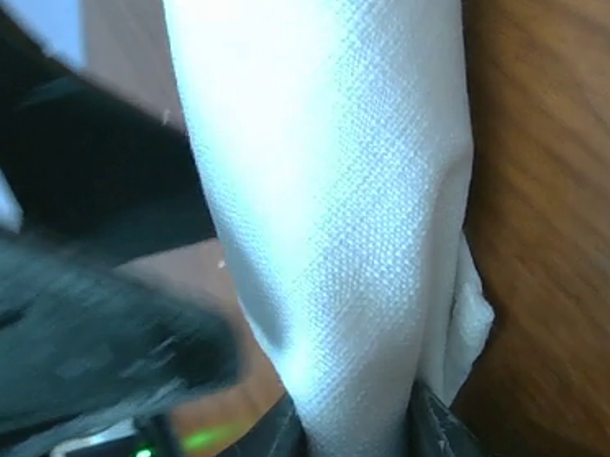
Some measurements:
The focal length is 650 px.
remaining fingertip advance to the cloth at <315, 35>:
15 millimeters.
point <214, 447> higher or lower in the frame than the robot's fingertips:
Lower.
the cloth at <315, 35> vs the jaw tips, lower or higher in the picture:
Higher.
